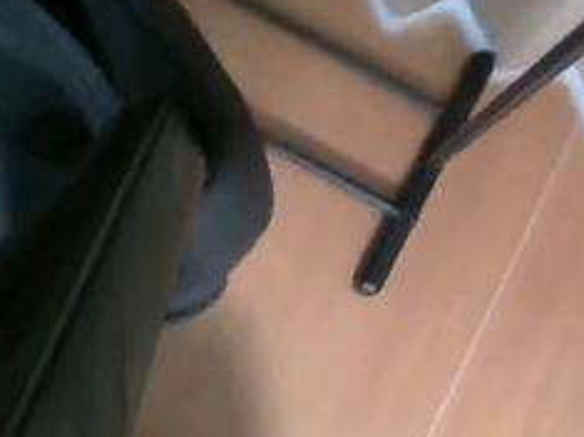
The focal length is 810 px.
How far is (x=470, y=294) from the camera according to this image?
1160mm

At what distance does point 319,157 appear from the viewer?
3.832ft

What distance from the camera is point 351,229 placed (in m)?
1.158

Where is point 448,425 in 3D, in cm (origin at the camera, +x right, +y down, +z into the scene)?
(21.8, 28.4, 112.8)

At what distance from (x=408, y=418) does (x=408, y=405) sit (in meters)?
0.016

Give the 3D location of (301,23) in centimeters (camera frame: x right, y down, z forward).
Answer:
(1.7, -29.1, 120.4)

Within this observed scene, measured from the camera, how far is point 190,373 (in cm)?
111.3

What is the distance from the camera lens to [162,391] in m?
1.108

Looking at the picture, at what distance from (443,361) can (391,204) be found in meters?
0.231

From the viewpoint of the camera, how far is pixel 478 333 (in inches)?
45.35

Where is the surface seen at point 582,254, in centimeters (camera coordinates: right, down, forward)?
(43.9, 5.5, 118.5)

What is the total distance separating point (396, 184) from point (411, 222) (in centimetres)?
6.7

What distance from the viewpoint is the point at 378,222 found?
116.2 cm

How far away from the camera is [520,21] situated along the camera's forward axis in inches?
41.11

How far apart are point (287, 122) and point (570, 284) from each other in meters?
0.481

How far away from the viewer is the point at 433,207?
117.4 centimetres
